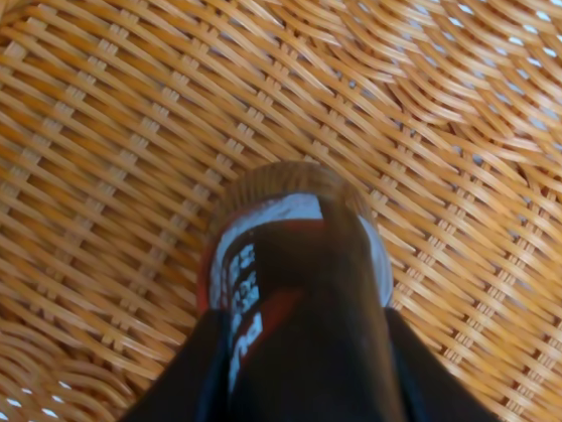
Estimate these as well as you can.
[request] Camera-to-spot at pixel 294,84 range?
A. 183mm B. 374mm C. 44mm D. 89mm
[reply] A.
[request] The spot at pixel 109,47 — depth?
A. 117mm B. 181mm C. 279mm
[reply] B.
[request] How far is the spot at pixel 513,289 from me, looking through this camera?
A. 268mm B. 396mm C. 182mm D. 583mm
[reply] C.
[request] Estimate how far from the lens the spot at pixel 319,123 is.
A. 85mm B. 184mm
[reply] B.
